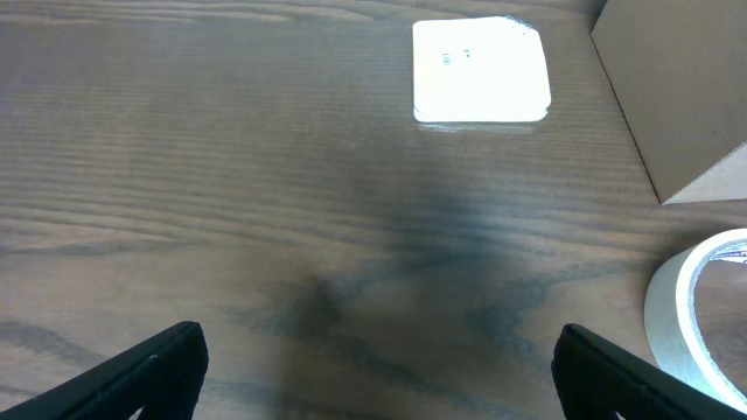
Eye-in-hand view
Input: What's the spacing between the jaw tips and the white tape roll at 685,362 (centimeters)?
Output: 13.8
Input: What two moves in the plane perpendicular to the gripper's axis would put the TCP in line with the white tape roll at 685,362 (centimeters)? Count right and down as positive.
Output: [12.4, 4.7]
